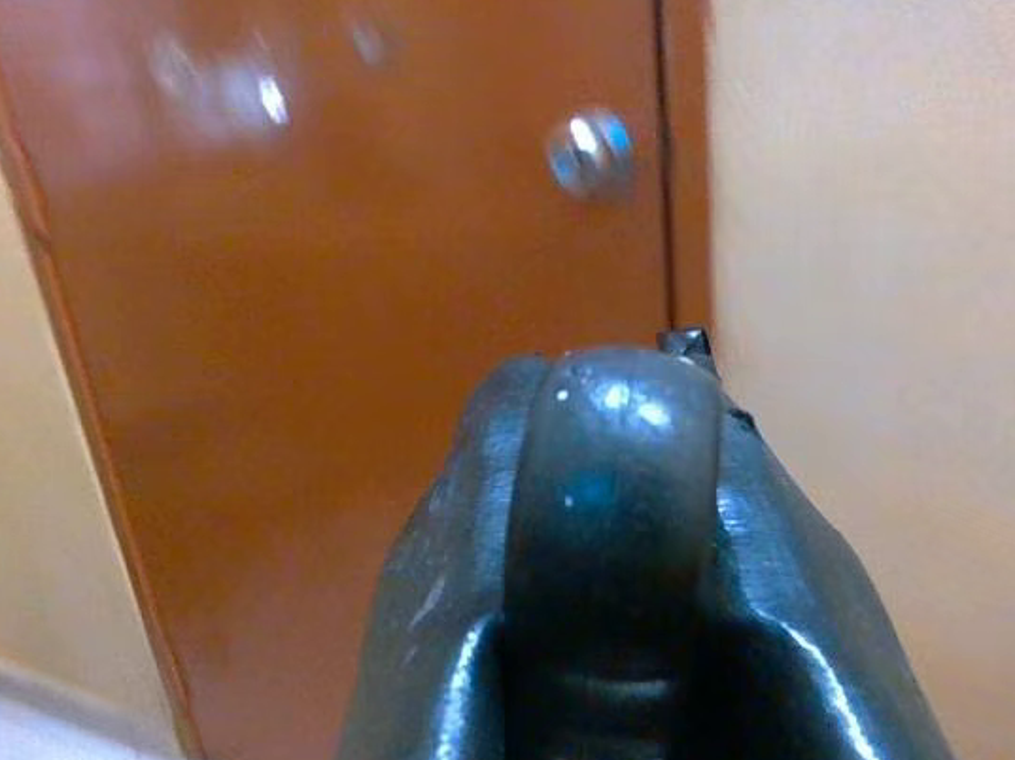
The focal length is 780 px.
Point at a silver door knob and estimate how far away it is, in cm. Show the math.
Pixel: (592, 161)
Endpoints: (589, 110), (589, 197)
Apparent size = 197 - 110 = 87 px
Actual size ≈ 6.7 cm
Depth = focal length * actual size / apparent size = 780 * 6.7 / 87 = 60.1 cm
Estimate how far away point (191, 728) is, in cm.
113.1
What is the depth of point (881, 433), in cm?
58.9
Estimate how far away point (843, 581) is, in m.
0.062
